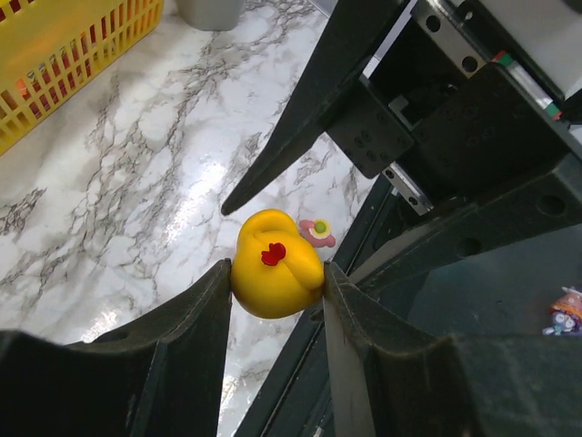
Q1. Of the surface at (223,342) and the surface at (67,82), which has the smaller depth? Answer in a sentence.
A1. It's the surface at (223,342).

Q2. Of the surface at (105,92) and the surface at (237,257), which has the smaller depth? Answer in a sentence.
A2. It's the surface at (237,257).

Q3. Of the surface at (493,308) and the surface at (365,281), which has the smaller depth? Answer in a sentence.
A3. It's the surface at (365,281).

Q4. What's the distance between the surface at (365,281) and the surface at (237,257)? (Unit: centimetres) Tell me briefly.
A4. Looks like 6.1 centimetres.

